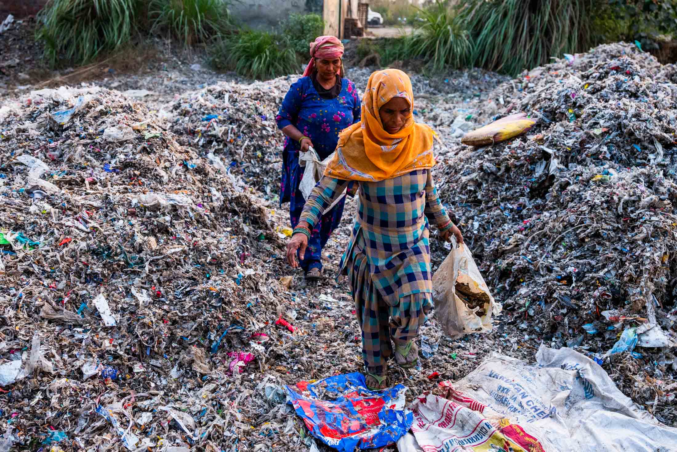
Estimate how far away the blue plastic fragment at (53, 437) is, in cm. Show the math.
Opposite edges: (41, 442), (67, 436)
Physical span ≈ 11.8 cm
Apparent span = √((67 - 41)² + (442 - 436)²) = 27 px
Focal length ≈ 520 px
Depth = focal length × physical span / apparent span = 520 × 11.8 / 27 = 227.3 cm
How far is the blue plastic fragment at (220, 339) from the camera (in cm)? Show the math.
Opposite edges: (210, 352), (241, 326)
Physical span ≈ 23.0 cm
Apparent span = √((241 - 210)² + (352 - 326)²) = 40 px
Depth = focal length × physical span / apparent span = 520 × 23.0 / 40 = 299.0 cm
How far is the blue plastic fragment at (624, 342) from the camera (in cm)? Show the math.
Opposite edges: (634, 327), (614, 354)
Physical span ≈ 18.4 cm
Apparent span = √((634 - 614)² + (354 - 327)²) = 34 px
Depth = focal length × physical span / apparent span = 520 × 18.4 / 34 = 281.4 cm
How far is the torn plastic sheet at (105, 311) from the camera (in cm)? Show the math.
Opposite edges: (98, 294), (114, 325)
Physical span ≈ 18.6 cm
Apparent span = √((114 - 98)² + (325 - 294)²) = 35 px
Depth = focal length × physical span / apparent span = 520 × 18.6 / 35 = 276.3 cm
